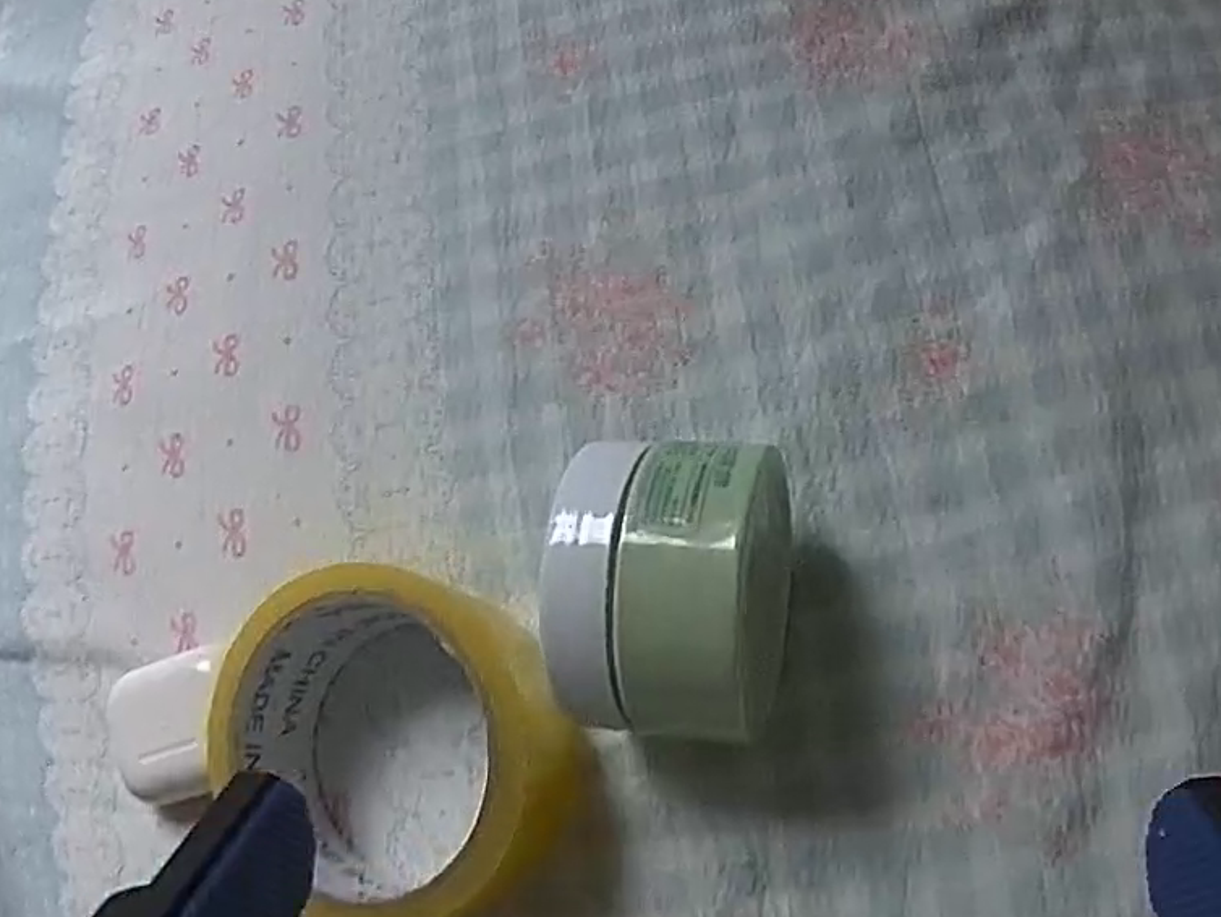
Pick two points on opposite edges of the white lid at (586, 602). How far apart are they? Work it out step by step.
Actual size ≈ 6.2 cm
Endpoints: (578, 720), (599, 442)
Apparent size = √((599 − 578)² + (720 − 442)²) = 279 px
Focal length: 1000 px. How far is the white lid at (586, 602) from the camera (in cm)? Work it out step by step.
Depth = focal length × actual size ÷ apparent size = 1000 × 6.2 ÷ 279 = 22.2 cm
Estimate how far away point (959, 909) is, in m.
0.23
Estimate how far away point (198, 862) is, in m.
0.09
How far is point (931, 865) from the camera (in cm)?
23.5
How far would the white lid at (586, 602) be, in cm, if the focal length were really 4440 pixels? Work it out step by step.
Depth = focal length × actual size ÷ apparent size = 4440 × 6.2 ÷ 279 = 98.7 cm
